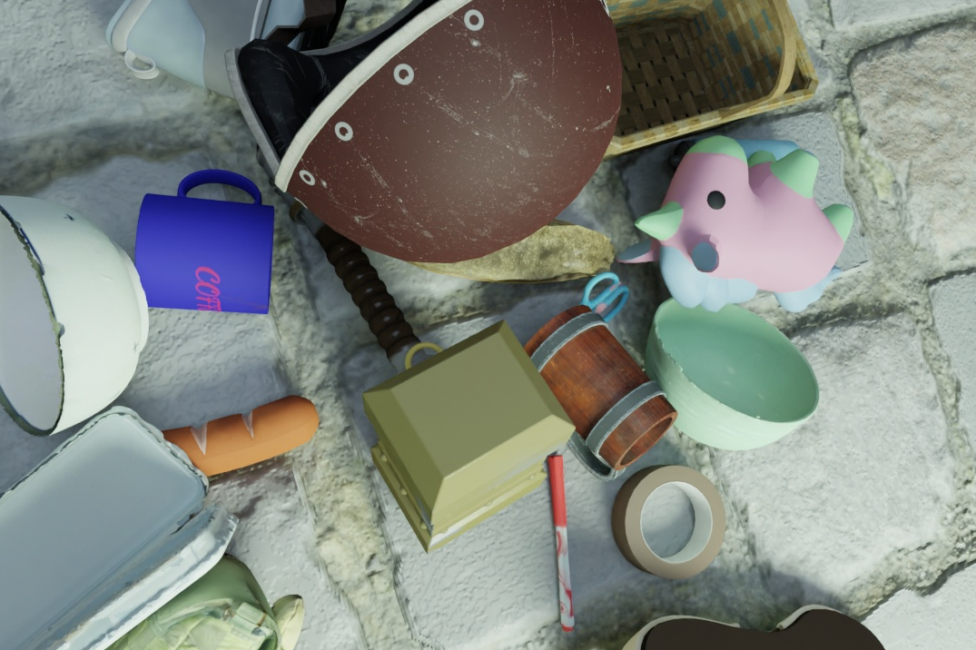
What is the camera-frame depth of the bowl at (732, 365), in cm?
69.9
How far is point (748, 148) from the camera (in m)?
0.753
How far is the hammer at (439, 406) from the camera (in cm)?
60.4
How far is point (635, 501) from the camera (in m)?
0.692
